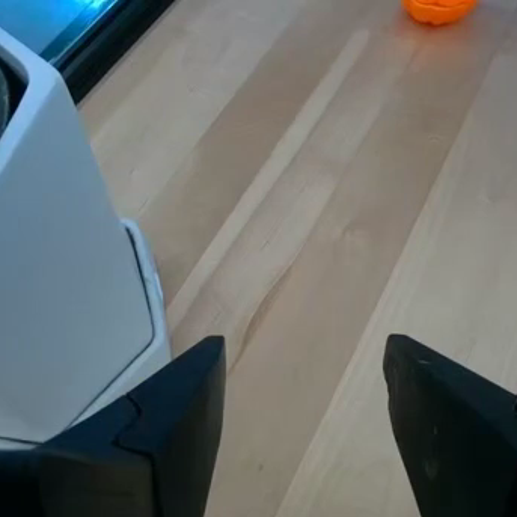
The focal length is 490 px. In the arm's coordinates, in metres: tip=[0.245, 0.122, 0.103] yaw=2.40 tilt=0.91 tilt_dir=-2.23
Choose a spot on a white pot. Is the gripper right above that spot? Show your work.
White pot: pixel (15, 336)
Where the gripper would land: (318, 462)
Gap right in the image ~ -0.082 m
Gap up in the image ~ 0.016 m
Image right, in the arm's axes = (cos(yaw), sin(yaw)) = (cos(2.40), sin(2.40)) = (-0.737, 0.675)
Image up, in the arm's axes = (-sin(yaw), cos(yaw)) = (-0.675, -0.737)
Move = gap right * image right + gap up * image up = -0.082 * (-0.737, 0.675) + 0.016 * (-0.675, -0.737) = (0.050, -0.067) m
Target = tip + move = (0.245, 0.122) + (0.050, -0.067) = (0.295, 0.055) m
Distance to move = sqrt(0.050**2 + (-0.067)**2) = 0.084 m
Lined up (within 0.02 m)? 0.084 >= 0.02, so no
